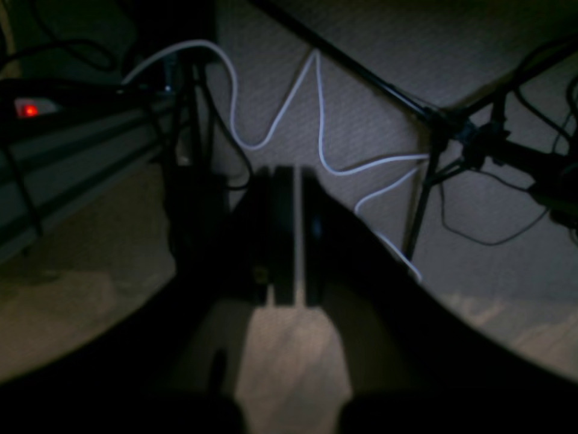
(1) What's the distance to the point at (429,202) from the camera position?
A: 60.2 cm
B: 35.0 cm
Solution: A
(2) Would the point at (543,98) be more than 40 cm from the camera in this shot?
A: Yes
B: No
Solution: A
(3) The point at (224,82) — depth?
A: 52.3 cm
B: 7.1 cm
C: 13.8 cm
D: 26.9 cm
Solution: A
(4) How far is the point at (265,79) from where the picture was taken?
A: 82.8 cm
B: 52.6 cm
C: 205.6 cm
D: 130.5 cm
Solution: B
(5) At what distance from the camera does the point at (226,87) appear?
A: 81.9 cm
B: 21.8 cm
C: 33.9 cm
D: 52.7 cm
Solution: D
